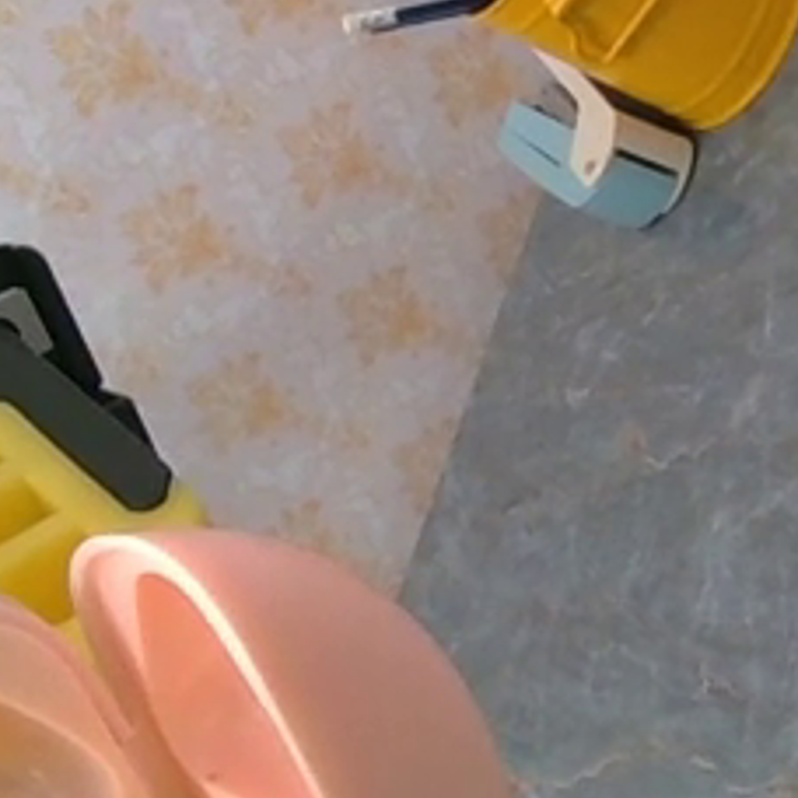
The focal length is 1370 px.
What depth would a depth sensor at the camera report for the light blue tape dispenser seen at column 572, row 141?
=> 0.613 m.
